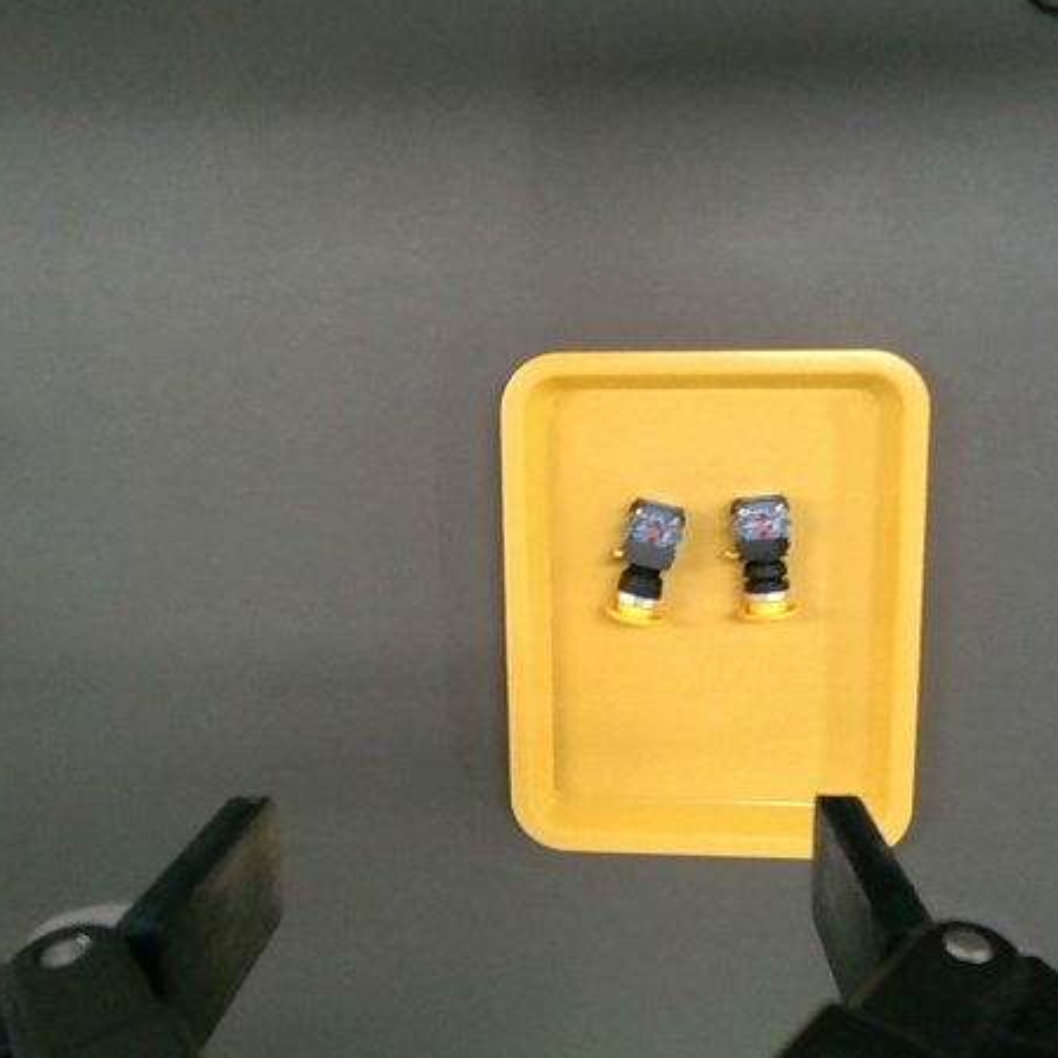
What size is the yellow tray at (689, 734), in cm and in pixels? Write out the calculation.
Actual span ≈ 33.5 cm
Edges: (715, 352), (715, 854)
Span in pixels = 854 - 352 = 502 px
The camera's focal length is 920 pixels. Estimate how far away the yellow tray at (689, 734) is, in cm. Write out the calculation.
Distance from the camera = focal length * actual span / span in pixels = 920 * 33.5 / 502 = 61.4 cm
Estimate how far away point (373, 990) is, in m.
0.686
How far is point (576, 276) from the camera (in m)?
0.593
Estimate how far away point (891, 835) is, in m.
0.596
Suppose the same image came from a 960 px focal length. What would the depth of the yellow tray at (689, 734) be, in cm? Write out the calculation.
Distance from the camera = focal length * actual span / span in pixels = 960 * 33.5 / 502 = 64.1 cm
